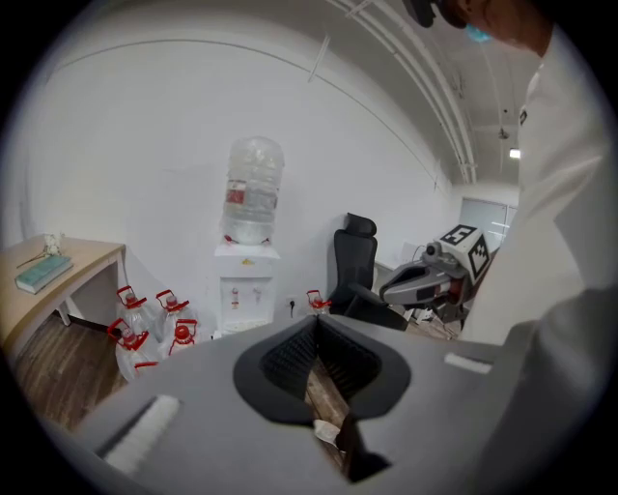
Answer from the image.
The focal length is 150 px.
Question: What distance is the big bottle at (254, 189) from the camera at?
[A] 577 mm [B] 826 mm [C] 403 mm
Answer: [A]

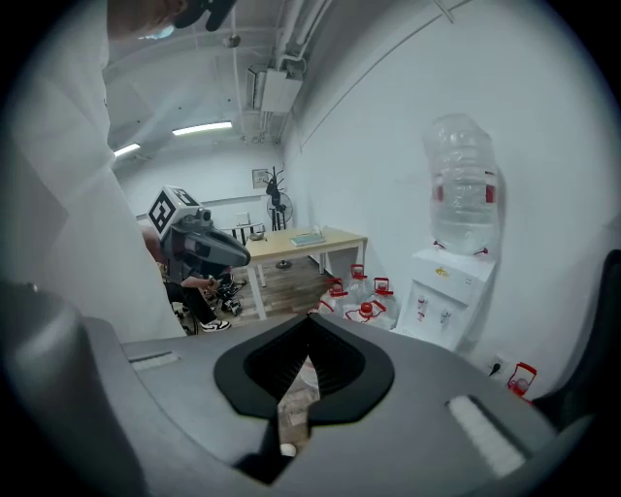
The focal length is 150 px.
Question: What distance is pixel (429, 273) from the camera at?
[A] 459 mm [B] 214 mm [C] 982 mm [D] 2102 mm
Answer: [A]

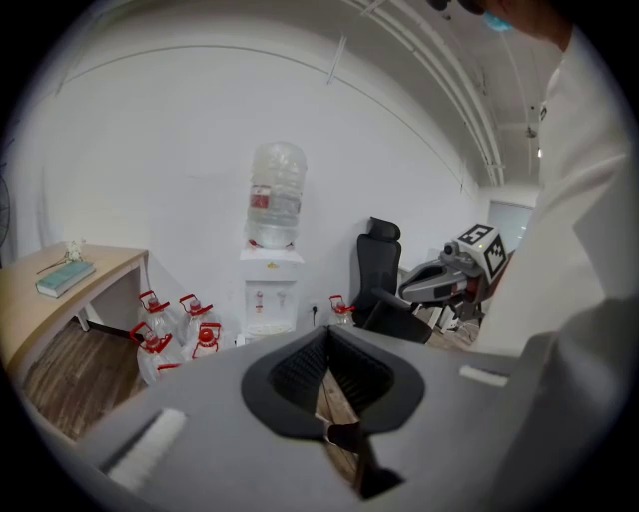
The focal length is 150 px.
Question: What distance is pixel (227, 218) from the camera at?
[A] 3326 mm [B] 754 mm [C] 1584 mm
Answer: [B]

